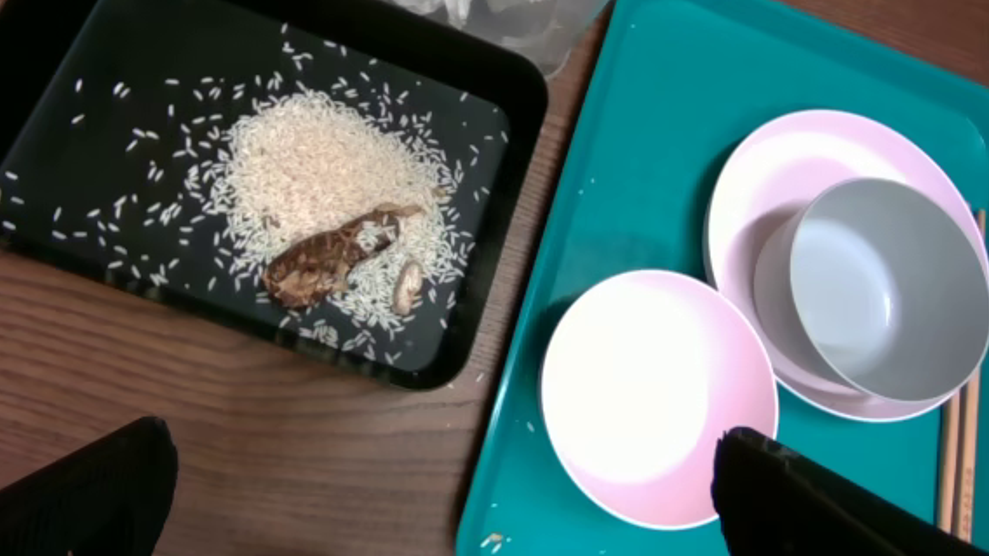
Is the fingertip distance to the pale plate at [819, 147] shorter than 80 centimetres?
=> yep
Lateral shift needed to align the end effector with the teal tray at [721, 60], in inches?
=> right 7.1 inches
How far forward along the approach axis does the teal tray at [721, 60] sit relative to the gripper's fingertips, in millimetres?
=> 320 millimetres
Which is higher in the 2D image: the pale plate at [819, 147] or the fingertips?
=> the pale plate at [819, 147]
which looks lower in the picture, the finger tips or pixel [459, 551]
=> pixel [459, 551]
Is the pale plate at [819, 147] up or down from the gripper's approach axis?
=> down
